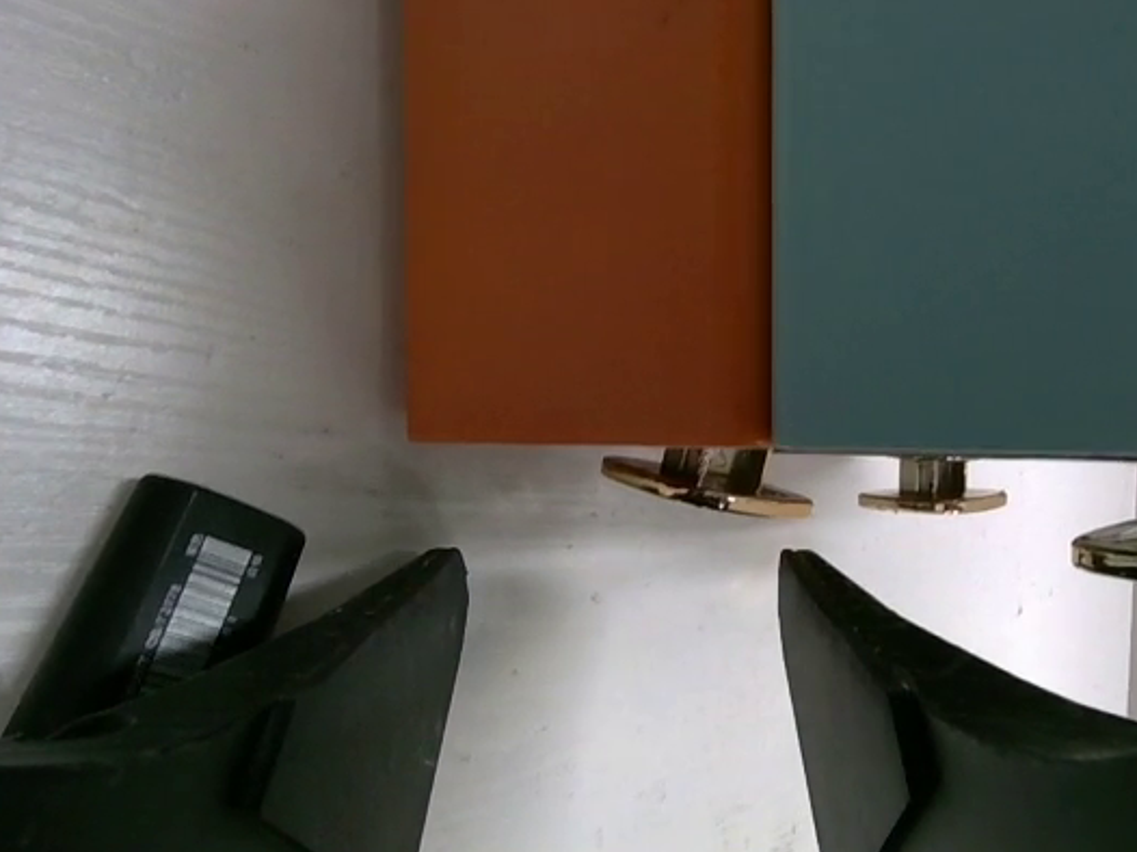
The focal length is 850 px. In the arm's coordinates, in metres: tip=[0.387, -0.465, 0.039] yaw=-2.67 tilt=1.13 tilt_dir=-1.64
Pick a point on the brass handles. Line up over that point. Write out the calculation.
Brass handles: at (707, 481)
Spot straight below the gripper: (531, 558)
Gap right in the image ≈ -0.001 m
Gap up in the image ≈ 0.015 m
Image right, in the arm's axes = (cos(yaw), sin(yaw)) = (cos(-2.67), sin(-2.67)) = (-0.891, -0.454)
Image up, in the arm's axes = (-sin(yaw), cos(yaw)) = (0.454, -0.891)
Move = gap right × image right + gap up × image up = -0.001 × (-0.891, -0.454) + 0.015 × (0.454, -0.891) = (0.008, -0.013) m
Target = tip + move = (0.387, -0.465) + (0.008, -0.013) = (0.395, -0.478) m
Length of the move = √(0.008² + (-0.013)²) = 0.015 m
Lined up before moving (within 0.02 m)? 0.015 < 0.02, so yes
